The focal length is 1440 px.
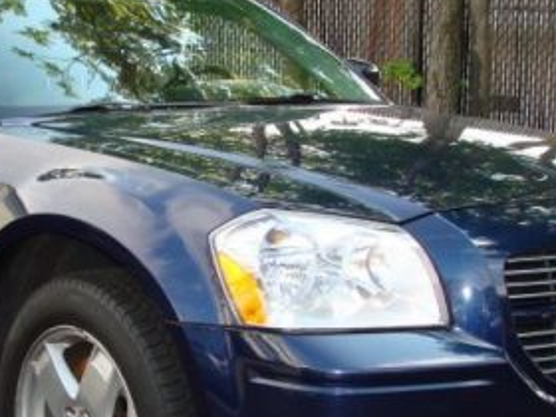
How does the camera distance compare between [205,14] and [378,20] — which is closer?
[205,14]

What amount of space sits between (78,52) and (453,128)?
1.21 metres

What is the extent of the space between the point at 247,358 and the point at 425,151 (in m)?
1.03

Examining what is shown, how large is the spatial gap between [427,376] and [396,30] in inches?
361

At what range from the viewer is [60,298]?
3.67 metres

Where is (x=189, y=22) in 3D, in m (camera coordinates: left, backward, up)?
(0.31, -5.02, 0.65)

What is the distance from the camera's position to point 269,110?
15.1 feet

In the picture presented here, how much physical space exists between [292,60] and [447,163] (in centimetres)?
147

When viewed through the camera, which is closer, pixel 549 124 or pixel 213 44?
pixel 213 44

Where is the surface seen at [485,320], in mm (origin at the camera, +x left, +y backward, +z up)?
(-475, -3345, -258)

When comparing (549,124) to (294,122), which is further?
(549,124)

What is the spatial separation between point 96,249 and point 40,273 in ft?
1.24

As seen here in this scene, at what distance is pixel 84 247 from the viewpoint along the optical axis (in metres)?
3.80

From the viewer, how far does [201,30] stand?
16.5 feet

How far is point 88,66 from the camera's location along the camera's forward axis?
456 cm

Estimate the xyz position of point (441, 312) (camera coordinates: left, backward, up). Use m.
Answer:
(-0.37, -3.32, -0.24)

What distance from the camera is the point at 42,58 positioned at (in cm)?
452

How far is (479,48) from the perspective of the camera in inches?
414

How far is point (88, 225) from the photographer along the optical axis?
3.64m

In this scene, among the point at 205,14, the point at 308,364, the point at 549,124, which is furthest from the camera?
the point at 549,124

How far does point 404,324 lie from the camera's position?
330 centimetres

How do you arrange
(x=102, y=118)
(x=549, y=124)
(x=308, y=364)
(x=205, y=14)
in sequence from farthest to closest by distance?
(x=549, y=124), (x=205, y=14), (x=102, y=118), (x=308, y=364)

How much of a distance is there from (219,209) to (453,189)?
61 cm
